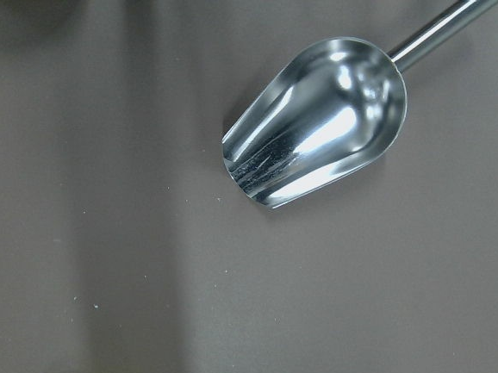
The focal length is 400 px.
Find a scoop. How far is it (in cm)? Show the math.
Location: (329, 115)
Edge pixels: (318, 42), (401, 125)
Size in the image = sqrt((401 - 318)^2 + (125 - 42)^2) = 117 px
True size ≈ 8.6 cm
Depth = focal length * true size / size in the image = 400 * 8.6 / 117 = 29.4 cm
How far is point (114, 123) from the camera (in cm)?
33.1
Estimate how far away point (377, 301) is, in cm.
35.0
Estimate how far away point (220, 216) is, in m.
0.341
